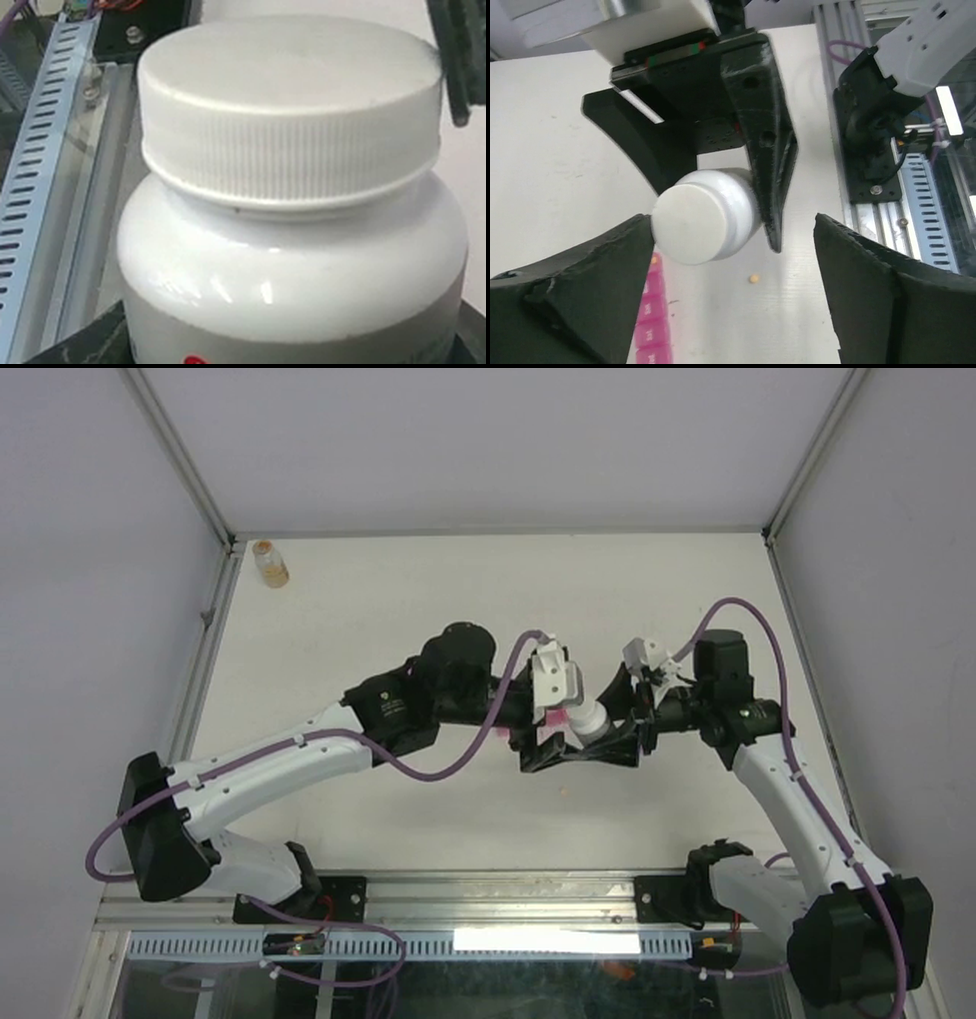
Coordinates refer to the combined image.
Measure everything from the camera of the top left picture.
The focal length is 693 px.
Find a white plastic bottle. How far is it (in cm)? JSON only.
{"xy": [265, 260], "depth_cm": 8.3}
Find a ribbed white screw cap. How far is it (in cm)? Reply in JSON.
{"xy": [291, 93], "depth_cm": 7.8}
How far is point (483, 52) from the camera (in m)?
0.084
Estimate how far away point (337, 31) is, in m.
0.097
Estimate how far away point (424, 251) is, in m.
0.089
